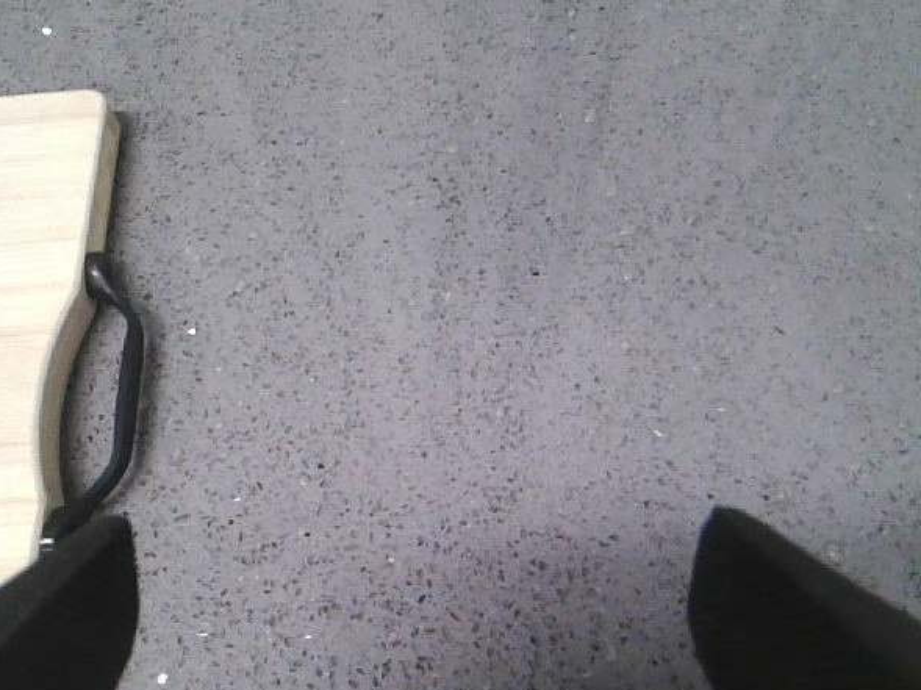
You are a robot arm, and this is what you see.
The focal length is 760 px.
<question>Give the horizontal offset in the image from the fingertips to the black handle.
1. 0.11 metres to the left 2. 0.11 metres to the right</question>
<answer>1</answer>
<question>How far must the jaws travel forward to reach the level of the black handle?
1. 0.11 metres 2. 0.18 metres</question>
<answer>1</answer>
